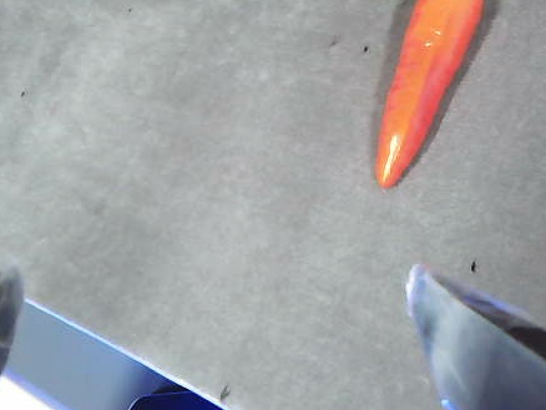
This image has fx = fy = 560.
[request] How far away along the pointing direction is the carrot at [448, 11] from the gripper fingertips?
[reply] 24.1 cm
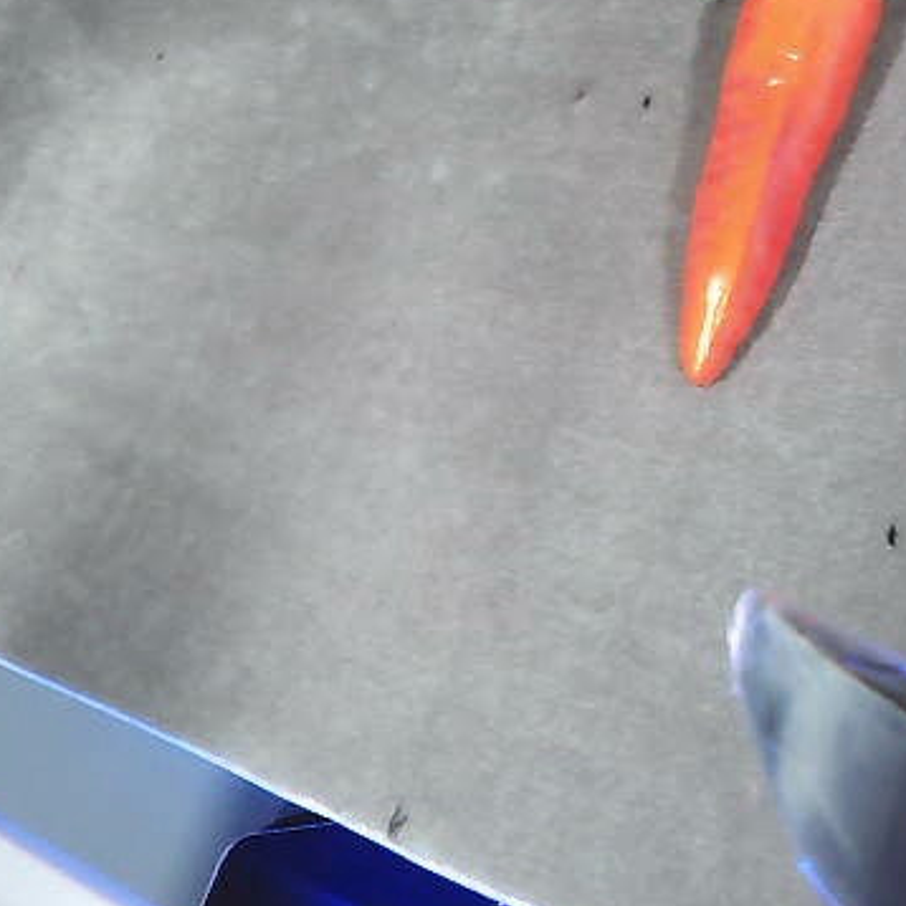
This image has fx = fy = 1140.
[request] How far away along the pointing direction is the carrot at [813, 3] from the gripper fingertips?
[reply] 24.0 cm
